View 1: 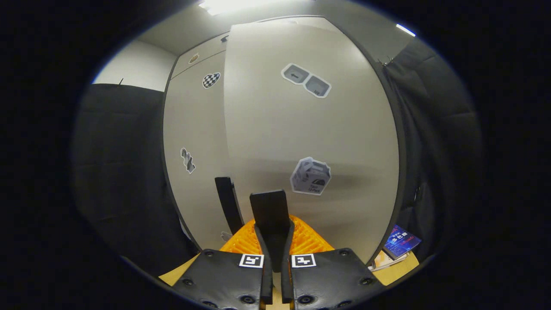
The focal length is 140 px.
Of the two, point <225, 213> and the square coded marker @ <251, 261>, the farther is point <225, 213>.
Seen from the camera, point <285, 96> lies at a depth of 14.4 centimeters.
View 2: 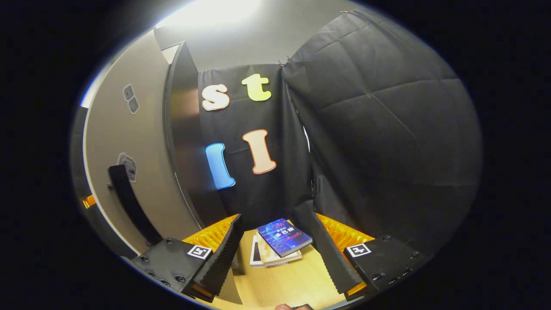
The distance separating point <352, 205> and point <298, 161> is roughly 48.4 centimeters.
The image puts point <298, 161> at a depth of 94.5 centimeters.
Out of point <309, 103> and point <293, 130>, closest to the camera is point <309, 103>.
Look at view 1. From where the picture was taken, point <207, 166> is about 24.2 centimeters away.
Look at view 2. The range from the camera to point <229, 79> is 82.0 centimeters.
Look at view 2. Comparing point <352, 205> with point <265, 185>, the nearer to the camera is point <352, 205>.
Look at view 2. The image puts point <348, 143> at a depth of 56.6 centimeters.
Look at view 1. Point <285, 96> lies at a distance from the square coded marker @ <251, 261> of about 17.2 centimeters.
